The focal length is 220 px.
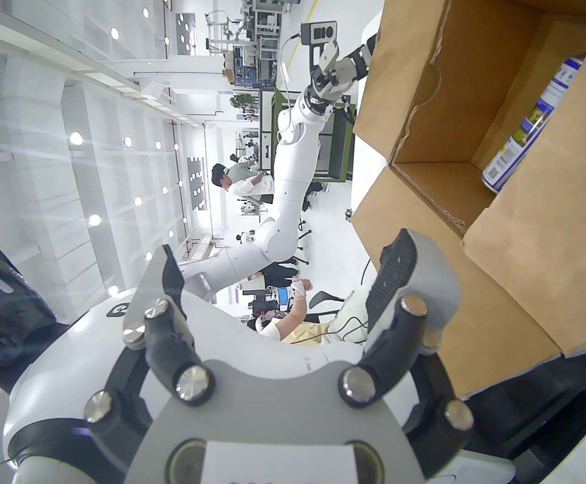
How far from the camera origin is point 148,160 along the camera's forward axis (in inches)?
220.16

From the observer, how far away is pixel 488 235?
191 millimetres

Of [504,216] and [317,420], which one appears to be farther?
[504,216]

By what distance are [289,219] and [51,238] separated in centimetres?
513.4

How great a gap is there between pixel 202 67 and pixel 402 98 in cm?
660.8

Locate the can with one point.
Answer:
[531, 132]

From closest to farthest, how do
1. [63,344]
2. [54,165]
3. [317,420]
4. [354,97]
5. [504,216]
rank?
[317,420] < [504,216] < [63,344] < [354,97] < [54,165]

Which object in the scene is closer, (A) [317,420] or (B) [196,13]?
(A) [317,420]

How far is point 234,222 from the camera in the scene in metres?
6.386

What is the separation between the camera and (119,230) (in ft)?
15.844

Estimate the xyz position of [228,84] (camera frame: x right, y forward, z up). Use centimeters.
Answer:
(-140.3, 540.8, 382.4)

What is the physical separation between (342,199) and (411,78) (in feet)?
7.255

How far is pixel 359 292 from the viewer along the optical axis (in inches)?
38.60

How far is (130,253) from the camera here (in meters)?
5.106

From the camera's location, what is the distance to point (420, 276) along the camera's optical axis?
0.251 ft

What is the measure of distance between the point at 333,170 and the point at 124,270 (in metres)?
5.241

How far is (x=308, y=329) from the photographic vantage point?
1.229m

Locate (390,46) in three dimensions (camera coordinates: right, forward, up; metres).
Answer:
(0.161, 0.304, 0.283)
